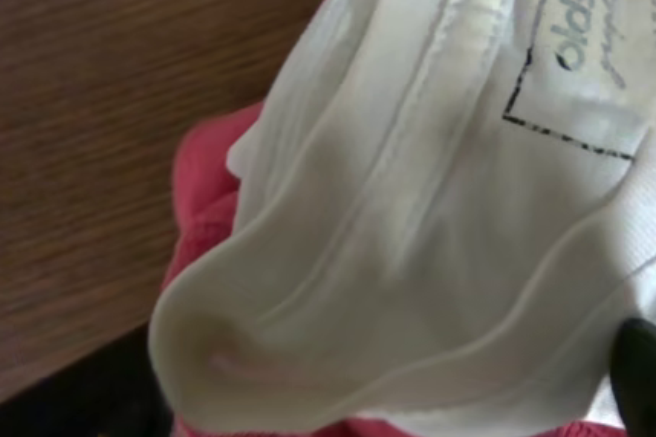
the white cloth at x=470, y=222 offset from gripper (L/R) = 12 millimeters right.
